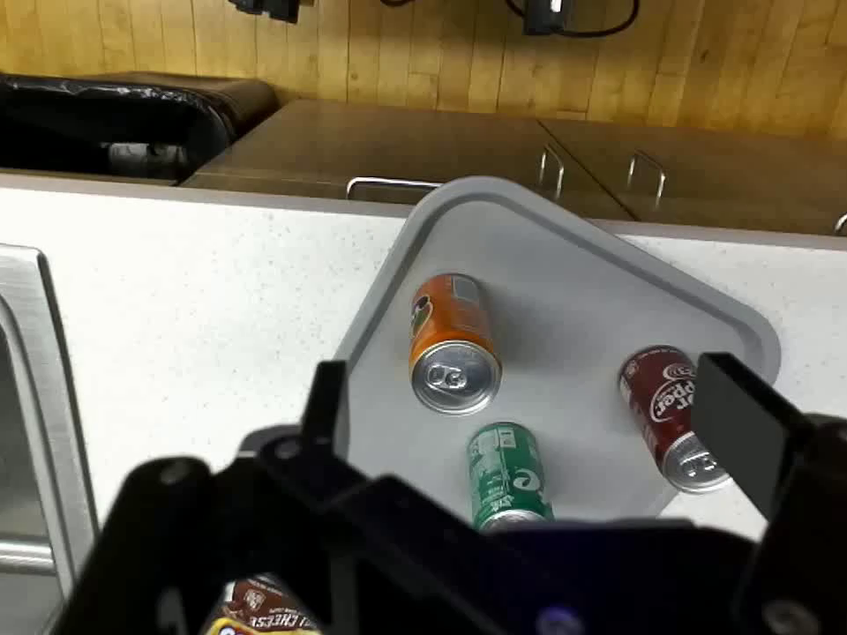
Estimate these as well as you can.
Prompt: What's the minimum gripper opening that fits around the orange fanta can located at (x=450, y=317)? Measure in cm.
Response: 5.1 cm.

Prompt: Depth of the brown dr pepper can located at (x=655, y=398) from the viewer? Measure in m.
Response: 0.439 m.

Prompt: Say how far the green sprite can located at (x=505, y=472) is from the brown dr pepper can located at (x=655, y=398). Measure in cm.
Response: 11.6 cm.

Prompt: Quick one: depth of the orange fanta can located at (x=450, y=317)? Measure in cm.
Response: 40.3 cm.

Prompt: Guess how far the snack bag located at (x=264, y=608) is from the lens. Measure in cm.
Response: 58.5 cm.

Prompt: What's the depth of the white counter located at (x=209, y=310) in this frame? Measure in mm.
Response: 493 mm.

